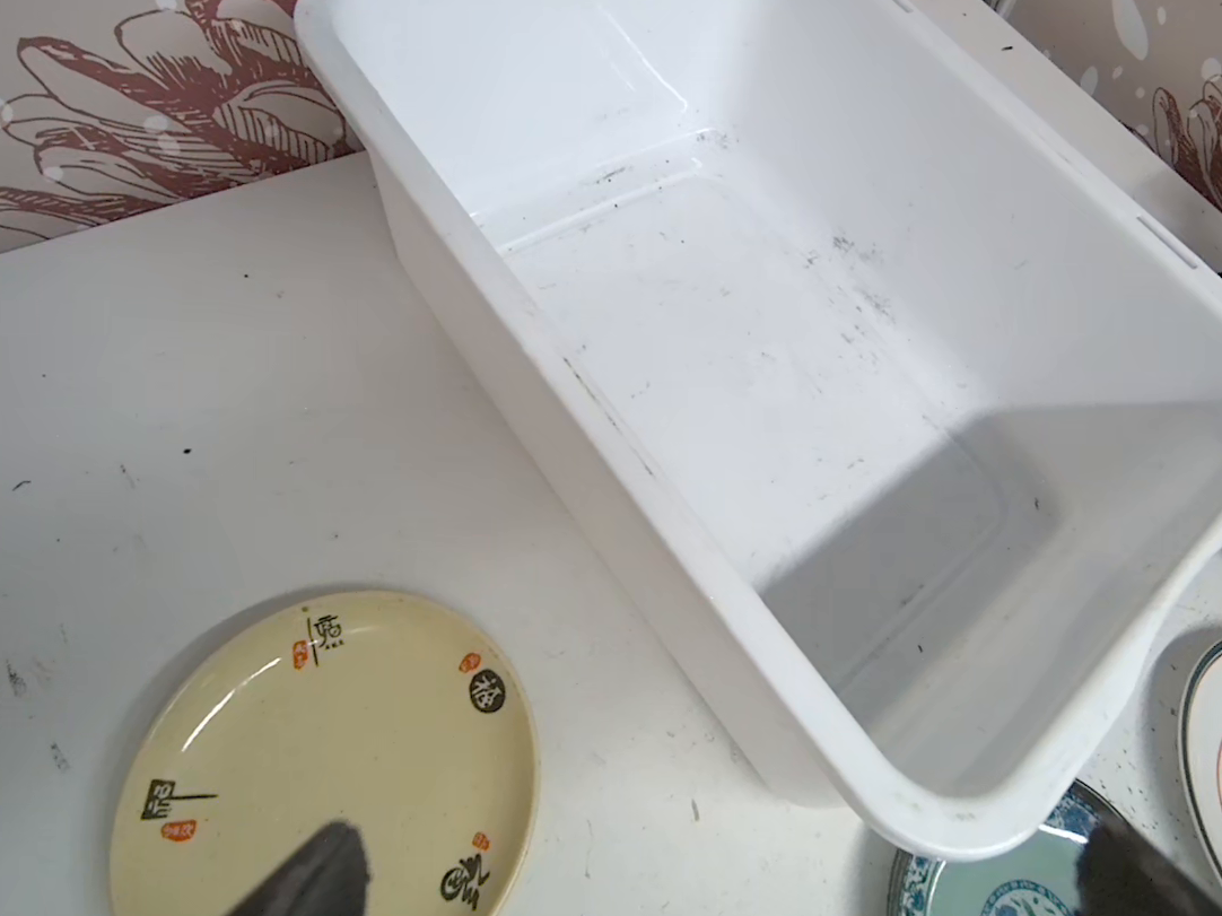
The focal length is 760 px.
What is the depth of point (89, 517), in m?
0.344
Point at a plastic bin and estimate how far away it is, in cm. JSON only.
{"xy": [895, 403], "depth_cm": 48.3}
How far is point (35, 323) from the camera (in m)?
0.382
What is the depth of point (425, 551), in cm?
37.1
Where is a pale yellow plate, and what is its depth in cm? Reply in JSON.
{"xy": [359, 709], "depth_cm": 32.7}
